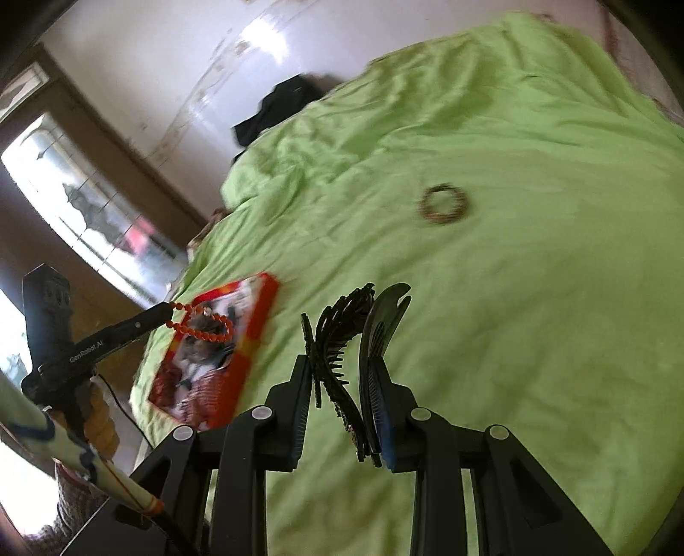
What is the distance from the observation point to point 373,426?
0.090 m

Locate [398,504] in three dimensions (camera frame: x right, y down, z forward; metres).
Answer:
(0.042, 0.145, 0.136)

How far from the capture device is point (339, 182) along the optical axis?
501mm

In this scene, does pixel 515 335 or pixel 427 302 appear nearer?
pixel 515 335

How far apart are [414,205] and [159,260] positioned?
125.6 centimetres

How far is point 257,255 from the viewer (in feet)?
1.812

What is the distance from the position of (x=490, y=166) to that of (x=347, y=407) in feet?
1.182

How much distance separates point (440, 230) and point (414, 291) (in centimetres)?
8.7

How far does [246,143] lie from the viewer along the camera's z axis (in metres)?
0.717

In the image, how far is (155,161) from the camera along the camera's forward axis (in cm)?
103.6

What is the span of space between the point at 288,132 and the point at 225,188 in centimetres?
33.6

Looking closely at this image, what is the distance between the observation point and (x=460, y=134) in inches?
14.12

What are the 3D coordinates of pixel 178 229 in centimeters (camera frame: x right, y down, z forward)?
(-84.1, -34.9, 116.6)

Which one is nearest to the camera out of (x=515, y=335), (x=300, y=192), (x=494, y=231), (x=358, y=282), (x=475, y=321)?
(x=515, y=335)

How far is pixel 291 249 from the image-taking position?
465 mm

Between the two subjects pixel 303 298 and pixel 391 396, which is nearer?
pixel 391 396

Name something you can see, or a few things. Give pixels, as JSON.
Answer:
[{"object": "black jeweled hair clip", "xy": [342, 342]}, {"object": "bracelet", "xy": [203, 325]}, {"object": "window", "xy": [86, 205]}]

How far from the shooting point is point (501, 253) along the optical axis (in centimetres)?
21.3
